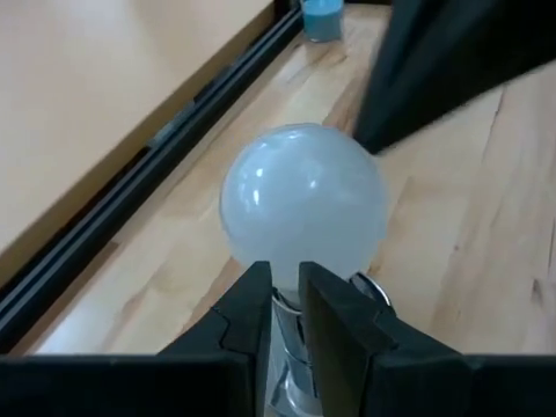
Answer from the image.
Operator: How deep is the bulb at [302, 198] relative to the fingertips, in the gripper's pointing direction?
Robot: 16 mm
